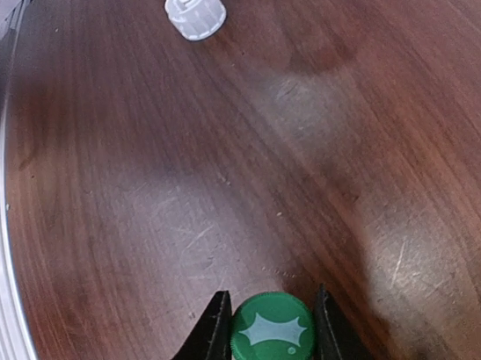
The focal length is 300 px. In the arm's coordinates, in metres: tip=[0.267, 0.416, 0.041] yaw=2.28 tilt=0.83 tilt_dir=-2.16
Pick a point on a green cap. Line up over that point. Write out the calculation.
Green cap: at (273, 322)
Spot straight below the gripper: (272, 307)
Offset right in the picture ≈ 0.003 m
Offset up in the picture ≈ -0.004 m
Picture right, in the arm's axes = (cos(yaw), sin(yaw)) = (cos(2.28), sin(2.28)) = (-0.651, 0.759)
Picture up, in the arm's axes = (-sin(yaw), cos(yaw)) = (-0.759, -0.651)
Move = offset right * picture right + offset up * picture up = 0.003 * (-0.651, 0.759) + (-0.004) * (-0.759, -0.651) = (0.001, 0.005) m
Target = tip + move = (0.267, 0.416) + (0.001, 0.005) = (0.268, 0.421) m
Distance to move = sqrt(0.001^2 + 0.005^2) = 0.005 m
Lined up before moving (within 0.02 m)? 0.005 < 0.02, so yes
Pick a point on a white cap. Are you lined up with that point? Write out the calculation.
White cap: at (195, 9)
Spot straight below the gripper: (272, 307)
Offset right in the picture ≈ -0.043 m
Offset up in the picture ≈ 0.150 m
Picture right, in the arm's axes = (cos(yaw), sin(yaw)) = (cos(2.28), sin(2.28)) = (-0.651, 0.759)
Picture up, in the arm's axes = (-sin(yaw), cos(yaw)) = (-0.759, -0.651)
Move = offset right * picture right + offset up * picture up = -0.043 * (-0.651, 0.759) + 0.150 * (-0.759, -0.651) = (-0.086, -0.130) m
Target = tip + move = (0.267, 0.416) + (-0.086, -0.130) = (0.181, 0.286) m
Distance to move = sqrt((-0.086)^2 + (-0.130)^2) = 0.156 m
Lined up (within 0.02 m)? 0.156 >= 0.02, so no
